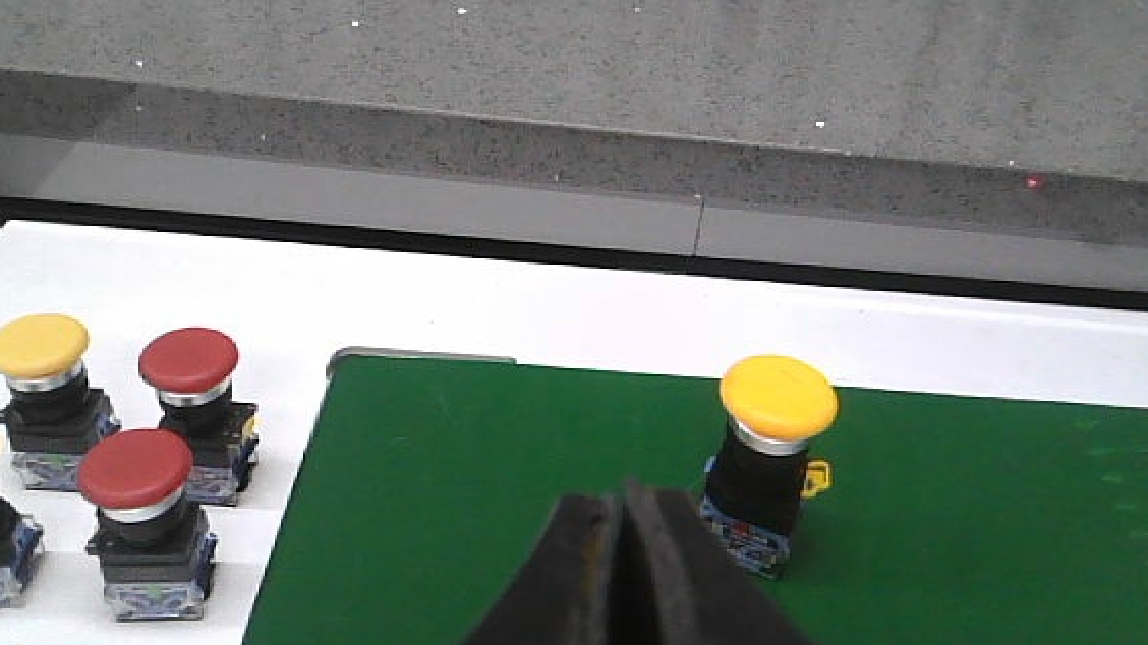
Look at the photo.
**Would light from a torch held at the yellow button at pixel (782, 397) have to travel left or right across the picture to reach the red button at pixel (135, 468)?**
Left

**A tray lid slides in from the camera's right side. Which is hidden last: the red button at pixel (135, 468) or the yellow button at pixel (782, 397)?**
The red button

